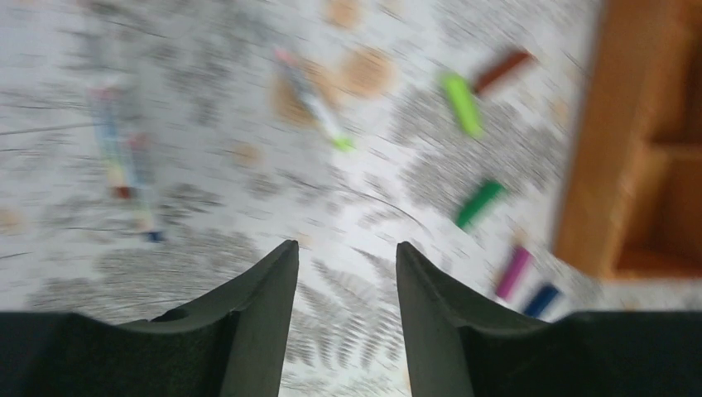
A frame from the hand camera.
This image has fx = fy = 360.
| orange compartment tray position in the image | column 628, row 141 |
